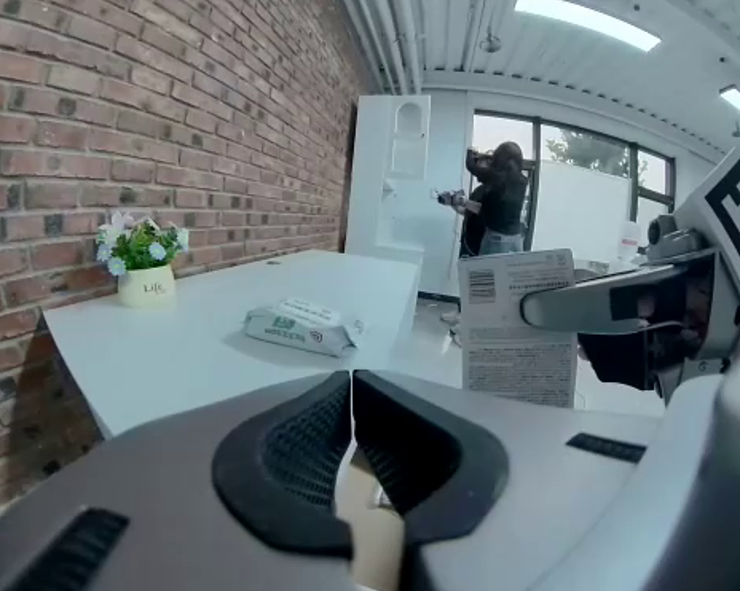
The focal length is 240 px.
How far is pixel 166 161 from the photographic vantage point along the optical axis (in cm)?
42.0

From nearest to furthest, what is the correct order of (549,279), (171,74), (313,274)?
(549,279) < (171,74) < (313,274)

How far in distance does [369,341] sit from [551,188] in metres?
3.480

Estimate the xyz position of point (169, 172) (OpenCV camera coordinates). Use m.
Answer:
(-0.511, -0.301, 0.440)

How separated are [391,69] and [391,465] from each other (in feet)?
9.700

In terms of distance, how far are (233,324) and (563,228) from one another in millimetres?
3689

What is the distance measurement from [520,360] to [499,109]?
11.694 ft

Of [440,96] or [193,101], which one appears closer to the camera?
[193,101]

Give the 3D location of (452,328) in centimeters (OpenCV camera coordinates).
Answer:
(76.9, 32.2, 223.8)

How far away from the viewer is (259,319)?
0.344 meters

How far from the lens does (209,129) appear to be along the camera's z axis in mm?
507

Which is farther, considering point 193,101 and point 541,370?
point 193,101

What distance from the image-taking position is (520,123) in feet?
7.999

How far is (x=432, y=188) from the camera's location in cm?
272.8

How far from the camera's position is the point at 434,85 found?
223.2cm

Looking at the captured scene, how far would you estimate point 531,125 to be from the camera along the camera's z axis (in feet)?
7.911

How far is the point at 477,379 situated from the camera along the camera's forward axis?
0.192 metres

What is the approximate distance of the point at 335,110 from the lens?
1.262 metres

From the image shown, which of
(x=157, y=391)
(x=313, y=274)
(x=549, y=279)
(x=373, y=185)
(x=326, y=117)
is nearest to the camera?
(x=549, y=279)

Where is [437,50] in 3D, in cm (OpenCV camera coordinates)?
(82.9, -262.8, 179.1)

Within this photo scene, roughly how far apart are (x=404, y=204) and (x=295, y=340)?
8.544ft

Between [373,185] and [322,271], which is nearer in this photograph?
[322,271]

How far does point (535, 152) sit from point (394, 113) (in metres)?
2.334
